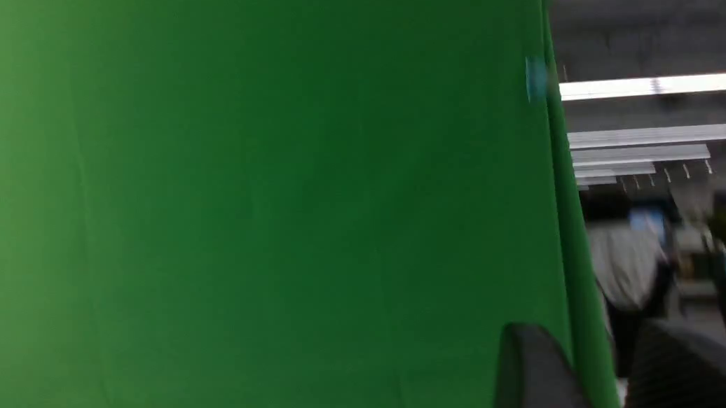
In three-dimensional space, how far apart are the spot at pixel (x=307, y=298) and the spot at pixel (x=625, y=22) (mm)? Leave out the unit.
2655
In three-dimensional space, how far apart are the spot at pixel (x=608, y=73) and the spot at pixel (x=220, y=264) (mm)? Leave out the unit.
2613
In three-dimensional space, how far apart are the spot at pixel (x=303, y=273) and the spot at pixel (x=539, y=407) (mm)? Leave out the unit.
240
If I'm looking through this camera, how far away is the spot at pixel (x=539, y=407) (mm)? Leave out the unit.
81
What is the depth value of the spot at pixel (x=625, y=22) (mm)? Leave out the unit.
2603
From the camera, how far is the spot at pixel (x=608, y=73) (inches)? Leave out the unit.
103.6
